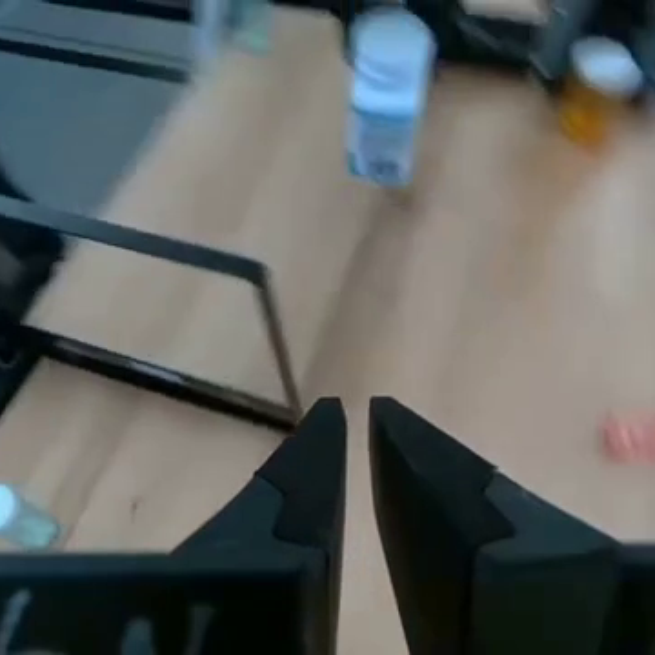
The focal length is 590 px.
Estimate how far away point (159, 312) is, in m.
0.402
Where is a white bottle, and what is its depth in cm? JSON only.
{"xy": [393, 44], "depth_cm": 28.2}
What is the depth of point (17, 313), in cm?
40.7
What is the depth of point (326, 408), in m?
0.098
